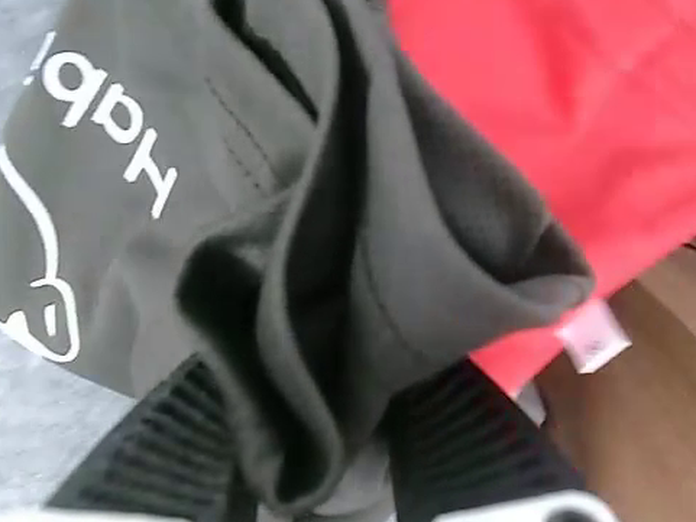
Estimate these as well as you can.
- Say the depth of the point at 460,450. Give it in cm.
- About 9.4 cm.
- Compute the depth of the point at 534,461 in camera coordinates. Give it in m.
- About 0.091 m.
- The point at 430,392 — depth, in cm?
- About 10.7 cm.
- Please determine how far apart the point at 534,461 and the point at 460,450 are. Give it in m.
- About 0.010 m.
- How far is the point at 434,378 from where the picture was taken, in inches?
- About 4.4 in.
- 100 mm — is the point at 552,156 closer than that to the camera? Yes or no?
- No.
